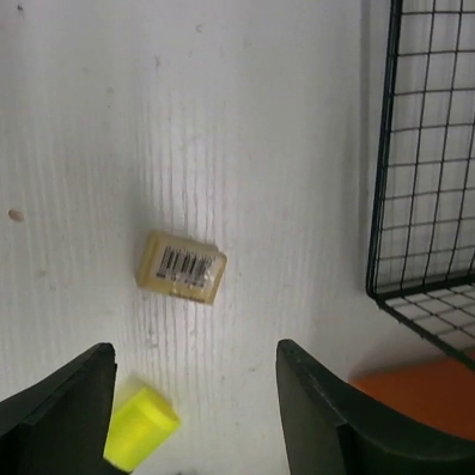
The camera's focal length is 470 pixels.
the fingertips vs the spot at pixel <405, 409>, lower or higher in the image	Higher.
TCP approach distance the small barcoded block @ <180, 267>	4.8 centimetres.
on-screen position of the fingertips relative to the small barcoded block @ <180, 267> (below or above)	Below.
